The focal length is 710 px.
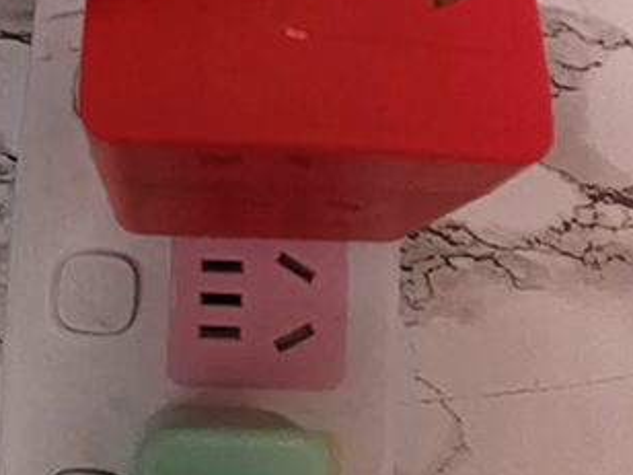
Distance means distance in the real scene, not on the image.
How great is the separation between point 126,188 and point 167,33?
0.024 meters

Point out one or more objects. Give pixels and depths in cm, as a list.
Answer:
- white power strip (89, 389): 12.5 cm

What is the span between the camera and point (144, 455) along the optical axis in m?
0.092

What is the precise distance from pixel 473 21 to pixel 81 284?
0.279 feet

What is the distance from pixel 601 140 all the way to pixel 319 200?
121mm

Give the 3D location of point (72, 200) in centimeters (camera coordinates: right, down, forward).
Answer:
(-4.7, -0.7, 13.1)

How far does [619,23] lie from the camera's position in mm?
199

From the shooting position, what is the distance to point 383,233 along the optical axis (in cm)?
12.5

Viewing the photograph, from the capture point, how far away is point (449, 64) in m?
0.085

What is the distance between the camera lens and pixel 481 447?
169 millimetres

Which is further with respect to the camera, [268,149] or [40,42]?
[40,42]

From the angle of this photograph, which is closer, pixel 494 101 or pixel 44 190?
pixel 494 101

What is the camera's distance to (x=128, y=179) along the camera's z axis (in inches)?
3.53

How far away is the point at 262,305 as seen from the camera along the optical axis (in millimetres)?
133

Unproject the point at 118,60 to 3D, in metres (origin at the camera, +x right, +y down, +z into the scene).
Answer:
(-0.022, -0.020, 0.076)

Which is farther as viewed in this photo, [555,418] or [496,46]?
[555,418]

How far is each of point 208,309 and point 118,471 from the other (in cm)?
3.5

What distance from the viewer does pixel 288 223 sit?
118 mm
